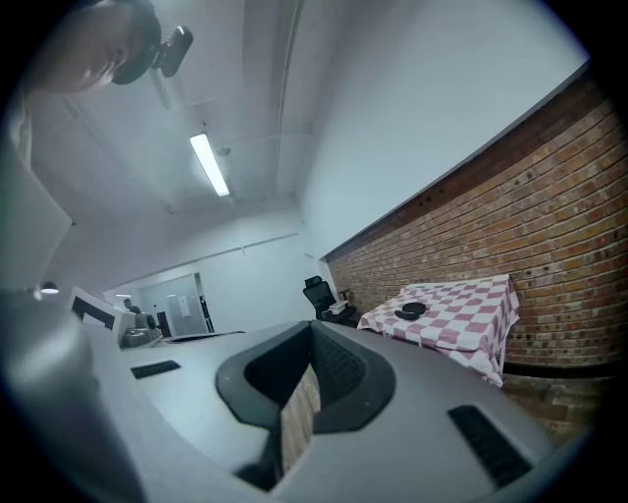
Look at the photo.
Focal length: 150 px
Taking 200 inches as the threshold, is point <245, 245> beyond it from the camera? Nope.
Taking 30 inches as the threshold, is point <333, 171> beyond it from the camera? Yep.
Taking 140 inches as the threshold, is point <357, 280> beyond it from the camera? Nope.
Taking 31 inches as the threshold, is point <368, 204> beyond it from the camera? Yep.
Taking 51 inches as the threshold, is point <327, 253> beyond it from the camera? Yep.
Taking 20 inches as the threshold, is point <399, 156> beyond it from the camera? Yep.
